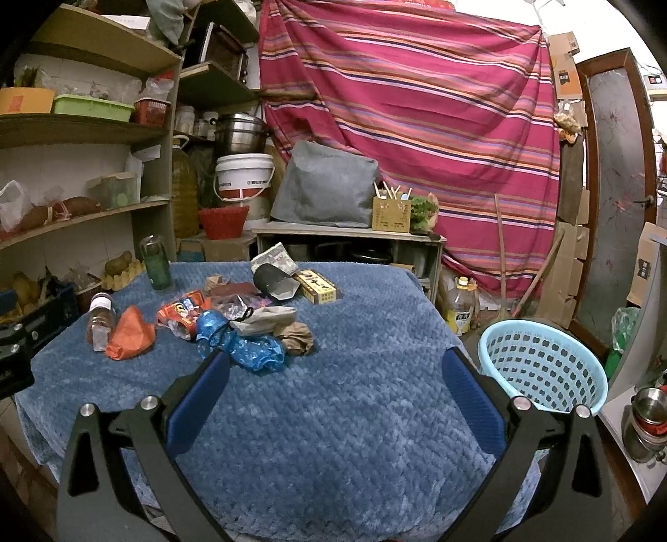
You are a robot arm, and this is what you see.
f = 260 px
Find the light-blue basket. Give the pixel, then the depth in cm. If something is missing from the image, reply missing.
x=541, y=368, 35 cm
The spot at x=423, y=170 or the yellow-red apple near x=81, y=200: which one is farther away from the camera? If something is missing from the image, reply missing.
missing
Give a pixel on a blue-covered table, and its distance along the optical axis in cm. If something is missing from the image, reply missing.
x=355, y=417, 22 cm
